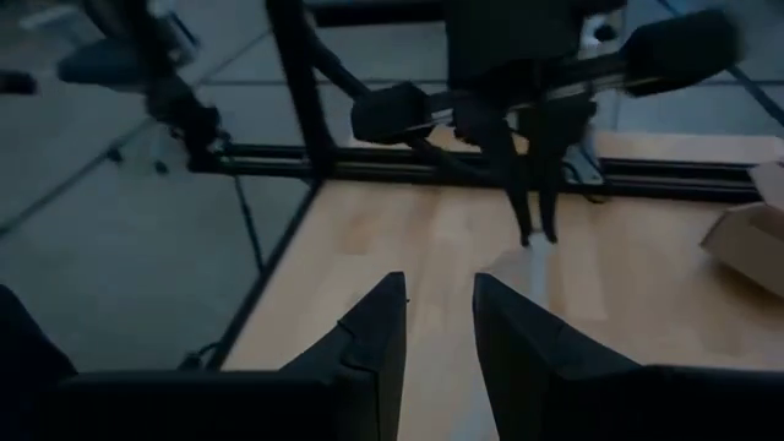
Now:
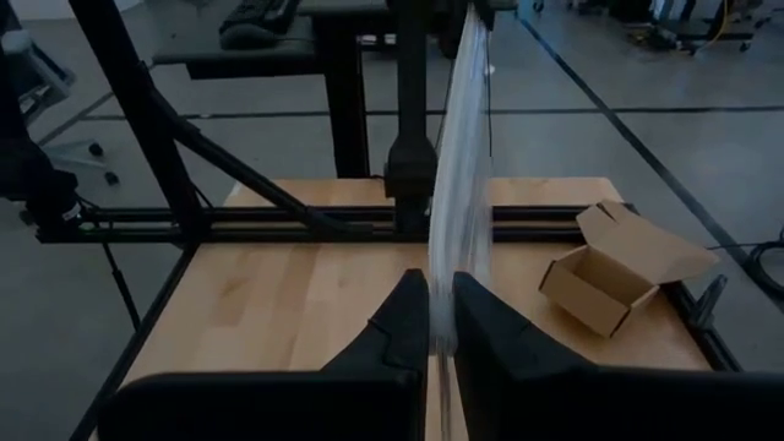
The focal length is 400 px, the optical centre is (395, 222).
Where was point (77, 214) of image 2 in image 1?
[219, 147]
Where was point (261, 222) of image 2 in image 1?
[387, 163]
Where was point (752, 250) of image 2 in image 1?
out of view
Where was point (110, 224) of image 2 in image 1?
[247, 159]
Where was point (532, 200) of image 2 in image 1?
[681, 156]
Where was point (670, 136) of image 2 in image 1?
out of view
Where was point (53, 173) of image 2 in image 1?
[199, 108]
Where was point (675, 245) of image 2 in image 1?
out of view
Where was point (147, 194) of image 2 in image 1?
hidden
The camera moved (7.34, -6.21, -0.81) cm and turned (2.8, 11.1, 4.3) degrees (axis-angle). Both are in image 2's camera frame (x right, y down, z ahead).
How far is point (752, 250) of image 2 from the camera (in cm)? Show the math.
Match in image 1: out of view, so can't triangulate
Depth: about 161.9 cm
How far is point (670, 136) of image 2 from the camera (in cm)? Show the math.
Match in image 1: out of view, so can't triangulate
Depth: about 235.4 cm
